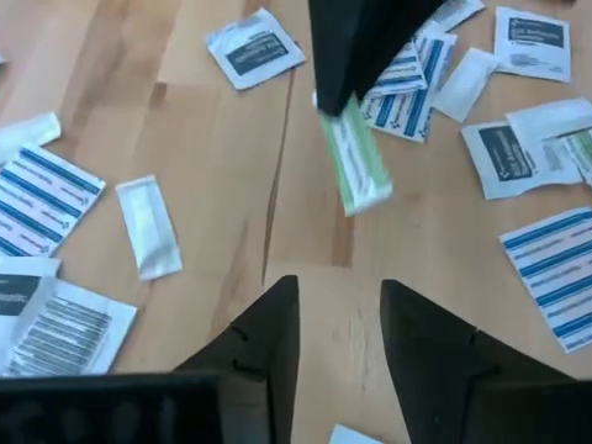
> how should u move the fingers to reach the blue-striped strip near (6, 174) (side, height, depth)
Measured from the fingertips in the gripper frame, the blue-striped strip near (6, 174) lies 18.0cm to the left, 0.6cm up and 12.1cm forward.
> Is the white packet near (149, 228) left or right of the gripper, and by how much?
Measured sideways from the fingers, the position of the white packet near (149, 228) is 9.4cm to the left.
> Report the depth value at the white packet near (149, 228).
In camera coordinates, the white packet near (149, 228) has a depth of 21.1cm.
